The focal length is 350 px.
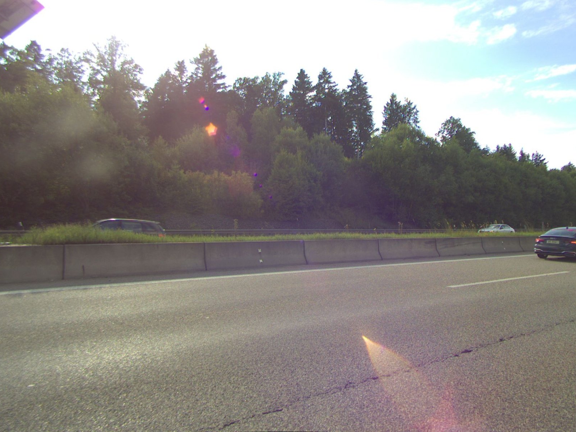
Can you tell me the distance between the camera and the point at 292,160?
138 ft

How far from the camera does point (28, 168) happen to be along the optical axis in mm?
25386

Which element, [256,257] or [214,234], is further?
[214,234]

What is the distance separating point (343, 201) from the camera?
152 ft

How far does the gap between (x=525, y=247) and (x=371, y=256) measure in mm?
6685

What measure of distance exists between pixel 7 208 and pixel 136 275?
78.7ft

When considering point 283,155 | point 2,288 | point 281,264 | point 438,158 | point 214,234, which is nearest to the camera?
point 2,288

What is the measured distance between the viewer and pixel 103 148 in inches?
1090

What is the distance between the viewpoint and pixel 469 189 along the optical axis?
54702 mm

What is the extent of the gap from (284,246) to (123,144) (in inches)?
931

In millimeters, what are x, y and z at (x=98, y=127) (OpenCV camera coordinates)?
(-14242, -6325, 26575)

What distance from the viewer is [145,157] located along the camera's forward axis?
105 ft

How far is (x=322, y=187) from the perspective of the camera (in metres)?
43.7

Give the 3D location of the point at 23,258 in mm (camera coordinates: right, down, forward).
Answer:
(-6141, 949, 8225)

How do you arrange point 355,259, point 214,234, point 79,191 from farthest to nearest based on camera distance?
point 79,191 → point 355,259 → point 214,234

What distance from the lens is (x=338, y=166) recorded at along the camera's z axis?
44.6 m

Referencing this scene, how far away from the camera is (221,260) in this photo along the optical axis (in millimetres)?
10616

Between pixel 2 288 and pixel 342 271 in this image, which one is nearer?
pixel 2 288

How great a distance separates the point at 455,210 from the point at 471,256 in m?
41.0

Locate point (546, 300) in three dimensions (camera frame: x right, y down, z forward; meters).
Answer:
(4.88, 1.53, 6.69)

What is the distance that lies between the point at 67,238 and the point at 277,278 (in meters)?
5.38

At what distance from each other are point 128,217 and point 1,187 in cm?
921
